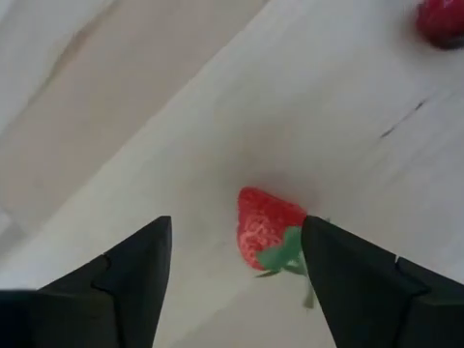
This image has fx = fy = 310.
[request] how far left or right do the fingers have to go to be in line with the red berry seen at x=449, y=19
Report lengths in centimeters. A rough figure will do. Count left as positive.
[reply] -9
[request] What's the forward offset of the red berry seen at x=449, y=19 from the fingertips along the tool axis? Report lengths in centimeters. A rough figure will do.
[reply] 4
